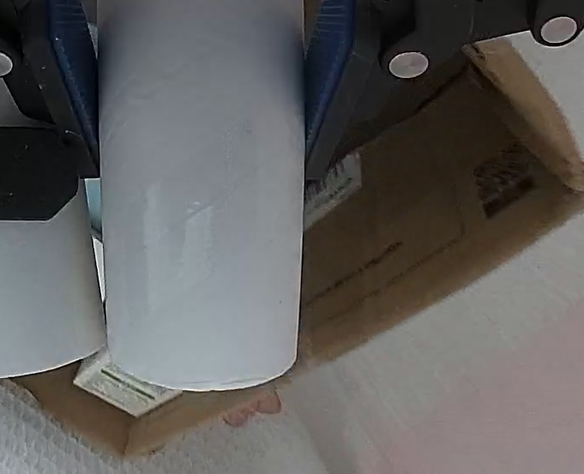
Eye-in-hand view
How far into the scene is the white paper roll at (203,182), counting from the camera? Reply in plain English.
The camera is 0.094 m from the white paper roll at (203,182).
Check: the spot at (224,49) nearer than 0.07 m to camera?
No
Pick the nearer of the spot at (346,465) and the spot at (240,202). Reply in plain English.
I'd say the spot at (240,202).
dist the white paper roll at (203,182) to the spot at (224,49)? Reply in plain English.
Roughly 0.025 m in a straight line.
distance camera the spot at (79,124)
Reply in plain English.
The spot at (79,124) sits about 0.093 m away.
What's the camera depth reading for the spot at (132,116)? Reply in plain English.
Its depth is about 0.093 m.
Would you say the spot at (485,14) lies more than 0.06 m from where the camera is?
Yes
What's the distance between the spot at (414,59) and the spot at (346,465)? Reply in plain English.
Around 0.379 m.
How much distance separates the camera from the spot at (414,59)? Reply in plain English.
Depth: 0.083 m.
